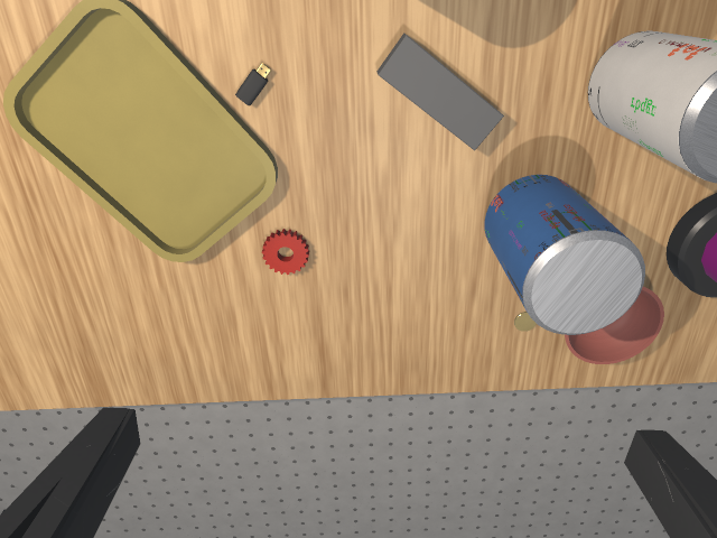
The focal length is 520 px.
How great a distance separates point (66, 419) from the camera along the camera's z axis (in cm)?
143.8

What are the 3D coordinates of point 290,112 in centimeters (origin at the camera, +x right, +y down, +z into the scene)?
(-4.8, -11.1, 36.8)

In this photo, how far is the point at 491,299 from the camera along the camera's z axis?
1.467ft

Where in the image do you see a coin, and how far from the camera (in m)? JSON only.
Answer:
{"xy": [524, 322], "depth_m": 0.457}

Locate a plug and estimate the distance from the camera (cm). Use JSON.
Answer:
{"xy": [253, 84], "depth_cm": 35.1}

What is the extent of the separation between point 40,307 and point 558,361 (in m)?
0.46

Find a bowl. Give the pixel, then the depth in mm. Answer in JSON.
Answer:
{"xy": [622, 333], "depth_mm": 455}

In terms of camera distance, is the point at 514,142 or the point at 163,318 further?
the point at 163,318

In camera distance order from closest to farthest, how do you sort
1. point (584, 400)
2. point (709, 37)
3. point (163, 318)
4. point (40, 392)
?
point (709, 37), point (163, 318), point (40, 392), point (584, 400)

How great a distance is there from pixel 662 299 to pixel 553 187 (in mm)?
175

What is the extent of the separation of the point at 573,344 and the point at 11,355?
0.49m

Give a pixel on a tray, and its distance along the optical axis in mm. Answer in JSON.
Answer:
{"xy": [139, 130], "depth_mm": 369}

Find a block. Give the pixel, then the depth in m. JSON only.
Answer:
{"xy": [439, 92], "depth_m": 0.347}

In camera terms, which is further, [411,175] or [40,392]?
[40,392]

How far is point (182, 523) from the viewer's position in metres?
1.66

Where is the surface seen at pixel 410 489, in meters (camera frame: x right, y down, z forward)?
(0.161, 0.680, 1.604)

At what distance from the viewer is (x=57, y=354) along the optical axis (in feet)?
1.53

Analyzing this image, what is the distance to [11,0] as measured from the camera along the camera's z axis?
0.33 m

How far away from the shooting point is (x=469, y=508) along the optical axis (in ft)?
5.42

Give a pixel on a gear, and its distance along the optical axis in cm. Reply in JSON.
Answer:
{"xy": [288, 242], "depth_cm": 40.7}

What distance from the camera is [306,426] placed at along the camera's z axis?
1.47m

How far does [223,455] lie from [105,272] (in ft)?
4.04

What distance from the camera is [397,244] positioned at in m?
0.42
